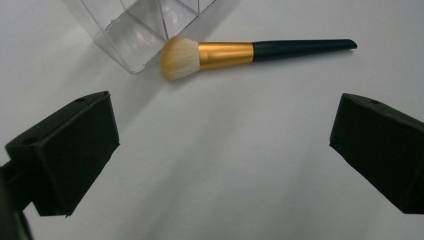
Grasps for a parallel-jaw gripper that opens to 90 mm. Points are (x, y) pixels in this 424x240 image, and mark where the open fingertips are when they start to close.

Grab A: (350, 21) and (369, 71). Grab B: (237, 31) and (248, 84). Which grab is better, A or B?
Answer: B

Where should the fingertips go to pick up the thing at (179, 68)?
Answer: [[255, 36], [267, 74]]

